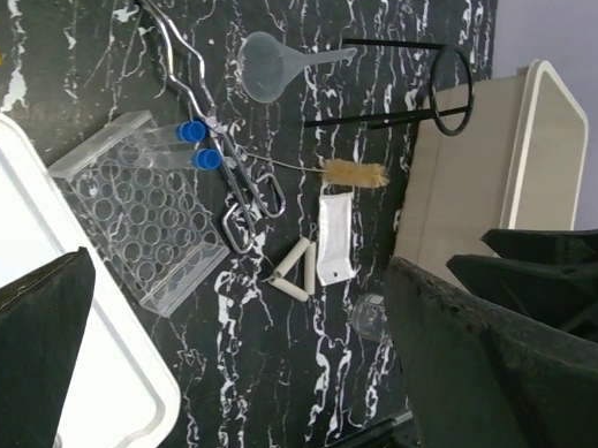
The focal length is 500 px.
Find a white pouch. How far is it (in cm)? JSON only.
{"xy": [334, 267], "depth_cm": 54.5}
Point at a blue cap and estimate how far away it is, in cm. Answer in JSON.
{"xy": [209, 158], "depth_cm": 32.1}
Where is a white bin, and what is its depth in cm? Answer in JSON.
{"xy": [493, 175], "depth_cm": 53.8}
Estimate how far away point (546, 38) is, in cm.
76.4
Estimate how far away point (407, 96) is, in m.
0.63
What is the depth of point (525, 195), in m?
0.69
